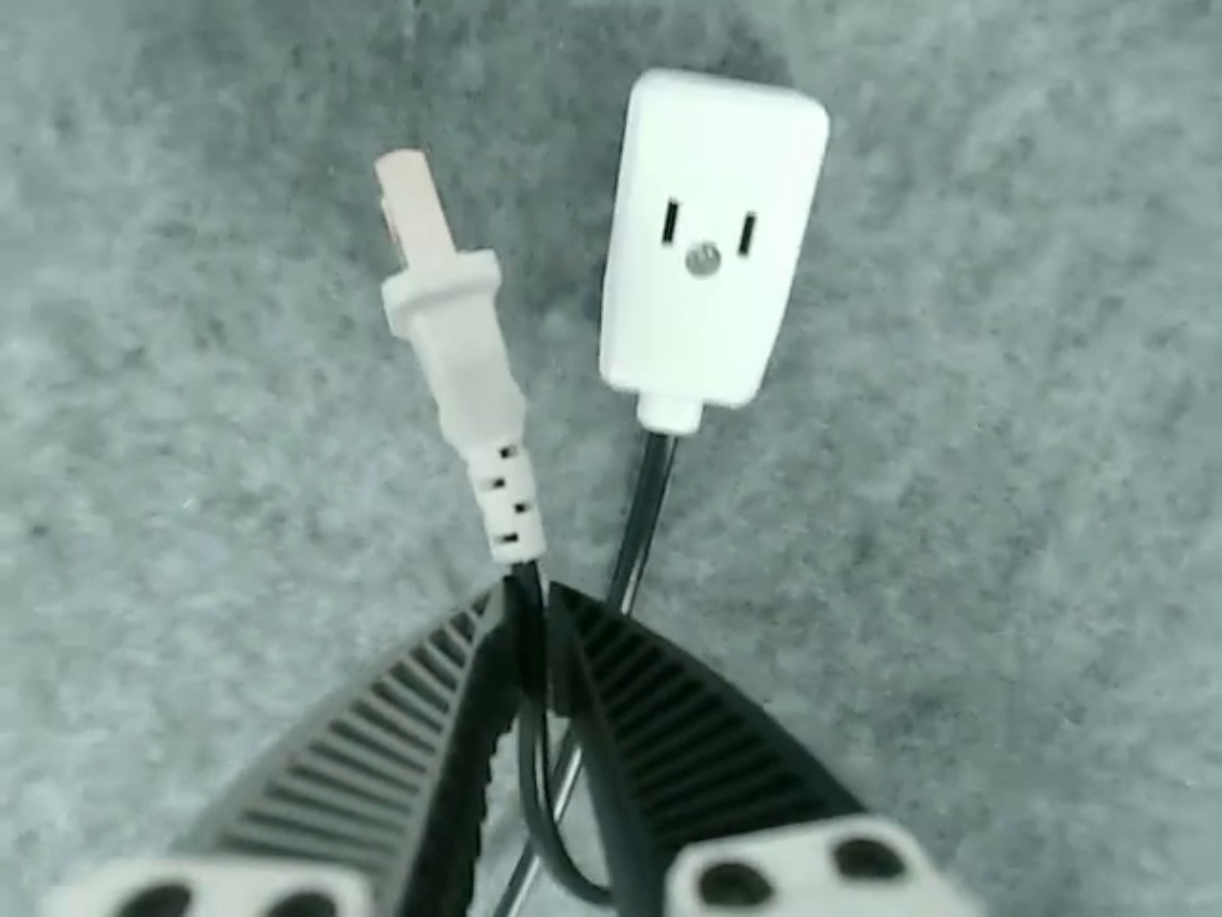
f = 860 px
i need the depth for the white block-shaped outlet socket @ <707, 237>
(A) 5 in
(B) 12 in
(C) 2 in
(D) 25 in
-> (A)
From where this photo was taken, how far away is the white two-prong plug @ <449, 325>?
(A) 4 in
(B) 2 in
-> (A)
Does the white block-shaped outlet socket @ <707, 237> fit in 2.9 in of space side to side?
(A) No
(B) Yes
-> (B)
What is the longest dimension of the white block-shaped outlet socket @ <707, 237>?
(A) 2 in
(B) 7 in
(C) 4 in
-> (A)
